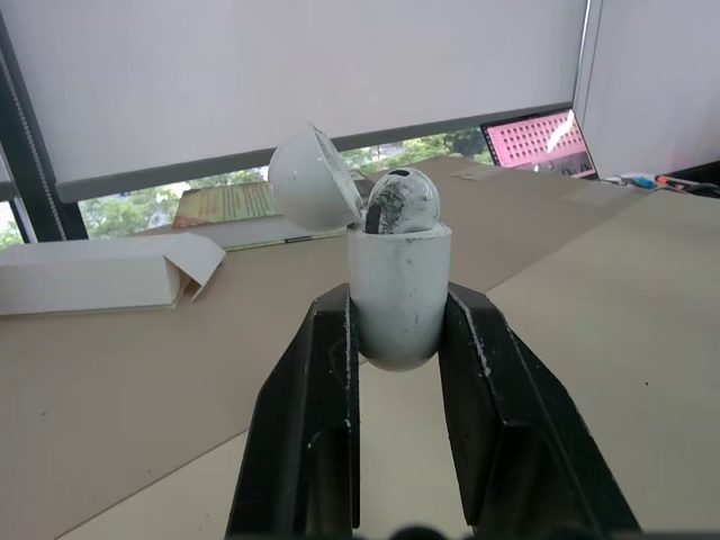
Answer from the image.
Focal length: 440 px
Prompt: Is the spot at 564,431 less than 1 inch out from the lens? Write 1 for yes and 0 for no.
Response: 0

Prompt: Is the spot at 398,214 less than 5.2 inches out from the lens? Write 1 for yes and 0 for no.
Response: 1

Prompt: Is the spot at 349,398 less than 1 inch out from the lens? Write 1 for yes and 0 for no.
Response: 0

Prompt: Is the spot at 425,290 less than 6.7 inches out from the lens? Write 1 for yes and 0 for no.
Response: 1

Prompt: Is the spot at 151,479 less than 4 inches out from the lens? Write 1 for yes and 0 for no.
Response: 0

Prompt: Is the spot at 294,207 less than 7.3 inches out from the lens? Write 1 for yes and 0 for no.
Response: 1

